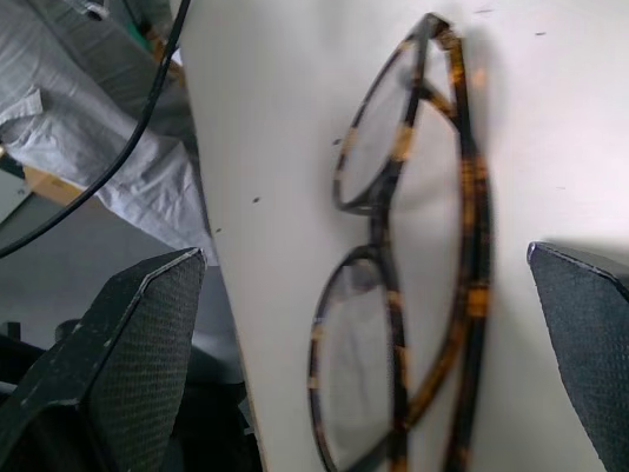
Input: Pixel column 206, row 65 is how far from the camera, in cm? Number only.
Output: 24
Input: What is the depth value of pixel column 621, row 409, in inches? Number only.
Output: 3
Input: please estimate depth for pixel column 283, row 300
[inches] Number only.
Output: 6
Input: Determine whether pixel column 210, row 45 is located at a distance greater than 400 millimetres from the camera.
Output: no
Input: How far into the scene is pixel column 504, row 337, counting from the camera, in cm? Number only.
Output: 10
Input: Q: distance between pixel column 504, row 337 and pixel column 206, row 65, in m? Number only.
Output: 0.20
